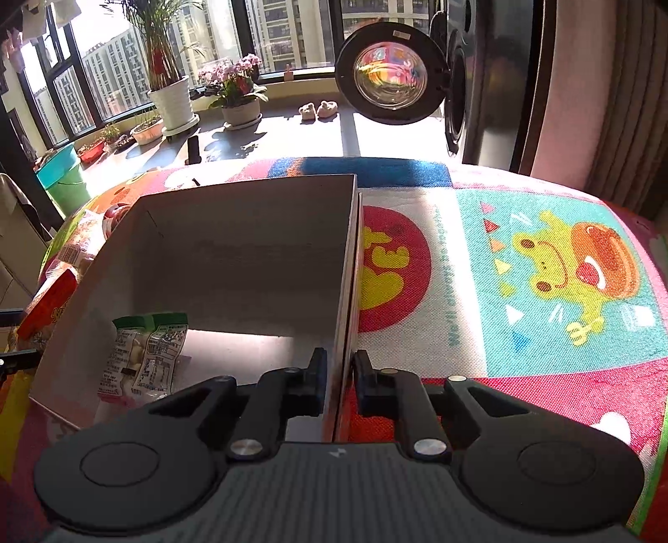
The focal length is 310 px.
Operator: Do you think the spot at (489, 259) or the spot at (95, 401) is closer to the camera?
Robot: spot at (95, 401)
Operator: Can you tell how far the spot at (493, 87) is from the camera in cm?
Robot: 57.1
Operator: Based on this photo, what's the distance between the spot at (95, 401) and the spot at (493, 87) in cm?
Robot: 87.5
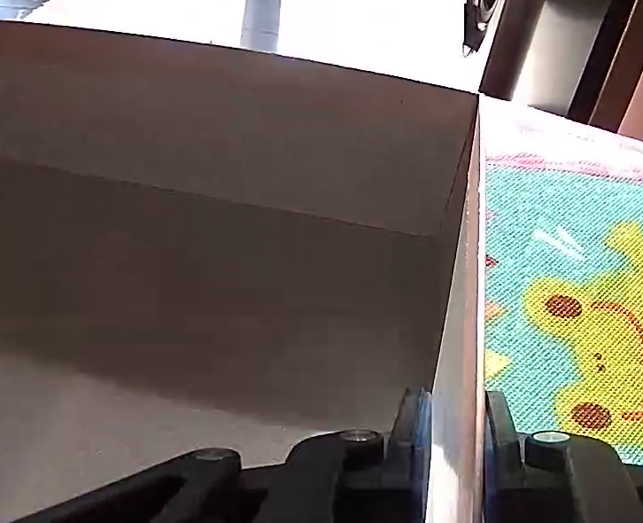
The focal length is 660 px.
Operator: Do you think the spot at (397, 253) or the spot at (501, 495) is closer to the camera?
Robot: spot at (501, 495)
Operator: Can you tell how far the spot at (502, 29) is from the camera in cm?
Robot: 86.5
Operator: Based on this photo, what's the distance between the spot at (564, 208) and the spot at (502, 29) in cm?
Robot: 68.6
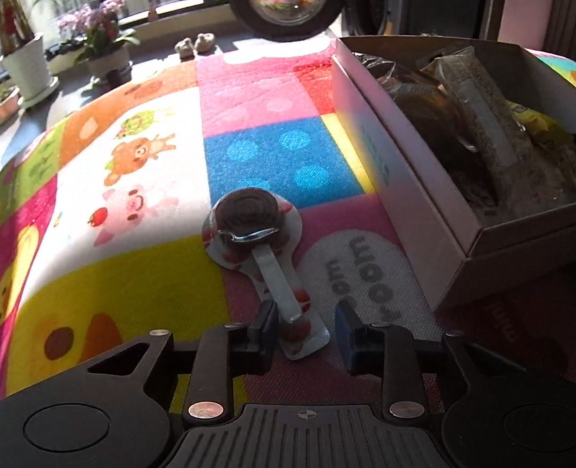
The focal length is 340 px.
Operator: Do you think the spot at (68, 182) or the spot at (434, 94) is closer to the camera?
Robot: spot at (434, 94)
Operator: Can you tell how far the spot at (223, 38) is from the camera in cm?
Robot: 188.1
Operator: Based on this photo, what's the distance between the spot at (426, 69) and the spot at (434, 94) in cm?
Robot: 3.1
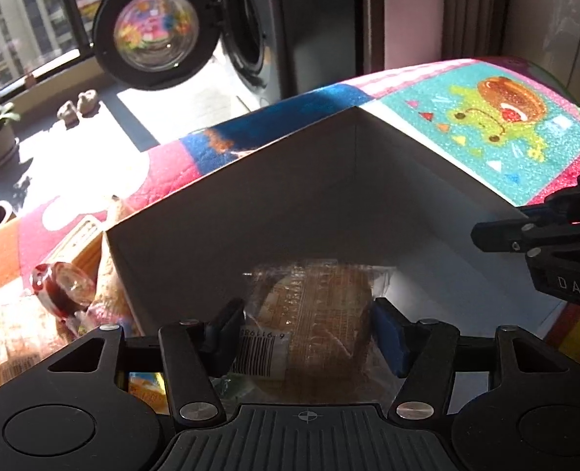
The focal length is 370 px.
Operator: Do you think the spot at (527, 197) or the spot at (308, 315) is closer to the camera?
Robot: spot at (308, 315)
Operator: Can you tell how far the spot at (166, 99) is from the camera in cm?
Robot: 161.0
Operator: Based on this photo, what's the distance between the spot at (471, 315) and the spot at (471, 453) in cm?
Robot: 19.0
